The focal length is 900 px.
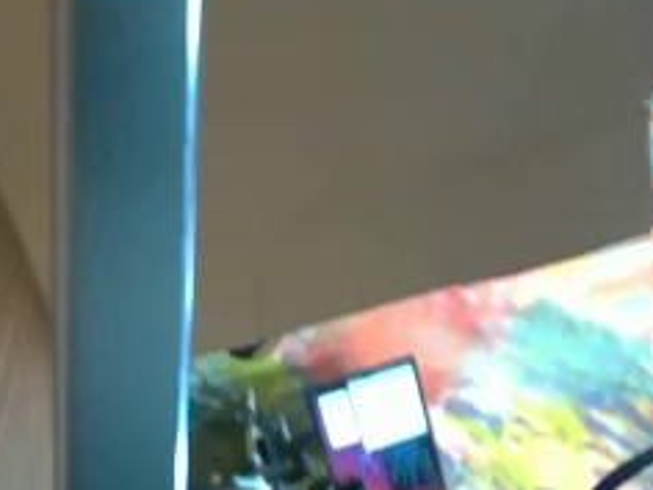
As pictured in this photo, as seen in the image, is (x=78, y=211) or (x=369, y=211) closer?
(x=78, y=211)

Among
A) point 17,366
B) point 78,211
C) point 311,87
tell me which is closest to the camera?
point 78,211

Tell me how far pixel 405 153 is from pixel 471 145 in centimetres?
6.6

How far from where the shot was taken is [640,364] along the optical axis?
275.1 cm

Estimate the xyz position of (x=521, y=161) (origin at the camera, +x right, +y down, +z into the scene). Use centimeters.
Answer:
(18.9, -8.4, 97.2)

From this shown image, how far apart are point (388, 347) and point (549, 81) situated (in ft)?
5.90

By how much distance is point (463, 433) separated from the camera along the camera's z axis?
281.1 cm

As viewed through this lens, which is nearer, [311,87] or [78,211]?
[78,211]

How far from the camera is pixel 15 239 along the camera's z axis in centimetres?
91.1

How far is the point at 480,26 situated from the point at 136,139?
88.8cm

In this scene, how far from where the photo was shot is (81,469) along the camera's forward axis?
0.06 metres

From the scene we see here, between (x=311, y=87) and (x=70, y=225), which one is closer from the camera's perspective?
(x=70, y=225)

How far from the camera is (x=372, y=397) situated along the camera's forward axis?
8.864ft

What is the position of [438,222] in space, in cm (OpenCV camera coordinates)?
(11.1, -2.3, 99.0)

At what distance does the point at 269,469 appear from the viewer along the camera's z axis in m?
2.42

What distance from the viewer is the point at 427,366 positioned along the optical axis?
8.890 feet

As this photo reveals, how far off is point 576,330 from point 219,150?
1.97m

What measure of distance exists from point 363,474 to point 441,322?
524 mm

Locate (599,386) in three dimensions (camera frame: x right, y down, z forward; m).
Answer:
(0.747, 0.401, 2.774)

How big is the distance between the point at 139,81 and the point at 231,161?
0.88m

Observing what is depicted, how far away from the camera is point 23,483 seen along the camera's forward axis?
2.528 ft

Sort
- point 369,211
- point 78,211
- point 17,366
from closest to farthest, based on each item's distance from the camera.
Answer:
point 78,211 < point 17,366 < point 369,211

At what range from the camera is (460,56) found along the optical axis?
91.6 cm
